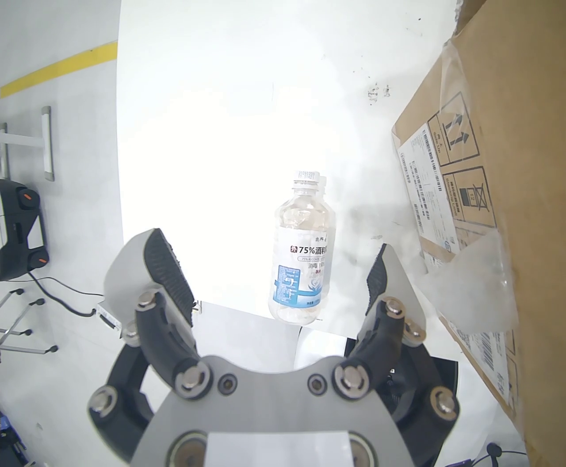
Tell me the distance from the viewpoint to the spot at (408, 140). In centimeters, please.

Around 18.0cm.

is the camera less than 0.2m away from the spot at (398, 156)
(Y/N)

N.

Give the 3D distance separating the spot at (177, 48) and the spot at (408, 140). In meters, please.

It's about 0.344m.

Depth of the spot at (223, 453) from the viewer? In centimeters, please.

Maybe 4.4cm.

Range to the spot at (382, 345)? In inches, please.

That's 2.9in.

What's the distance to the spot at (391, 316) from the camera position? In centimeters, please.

The camera is 8.3cm from the spot at (391, 316).

